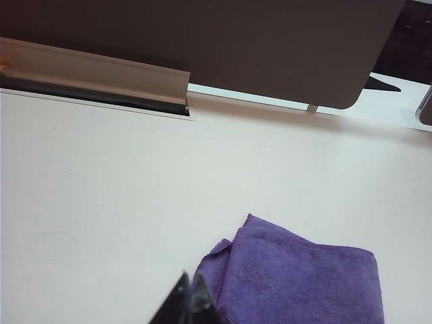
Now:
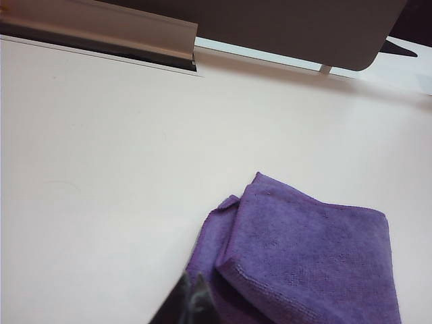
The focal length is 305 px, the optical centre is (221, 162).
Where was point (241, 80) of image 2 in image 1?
[232, 123]
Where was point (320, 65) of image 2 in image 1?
[307, 105]
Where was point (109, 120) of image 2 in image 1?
[106, 168]
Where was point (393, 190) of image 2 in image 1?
[381, 226]
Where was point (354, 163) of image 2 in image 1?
[342, 201]
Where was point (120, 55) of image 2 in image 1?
[116, 104]
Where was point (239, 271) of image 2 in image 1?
[230, 321]
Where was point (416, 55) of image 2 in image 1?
[399, 90]
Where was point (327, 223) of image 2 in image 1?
[318, 264]
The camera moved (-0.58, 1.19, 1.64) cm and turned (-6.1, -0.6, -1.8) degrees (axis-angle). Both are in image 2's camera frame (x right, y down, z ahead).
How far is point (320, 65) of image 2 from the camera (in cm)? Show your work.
In image 1: (307, 105)
Lens distortion: small
With the camera's turn undone = (307, 105) rotated by (6.1, 0.6, 1.8) degrees = (315, 73)
Parallax in y = 73 - 65 = 8 px, too small to triangulate
Estimated depth ~ 72.6 cm
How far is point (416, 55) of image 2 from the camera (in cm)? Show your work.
In image 1: (399, 90)
Lens distortion: small
With the camera's turn undone = (399, 90) rotated by (6.1, 0.6, 1.8) degrees = (412, 60)
Parallax in y = 60 - 55 = 5 px, too small to triangulate
Estimated depth ~ 118.5 cm
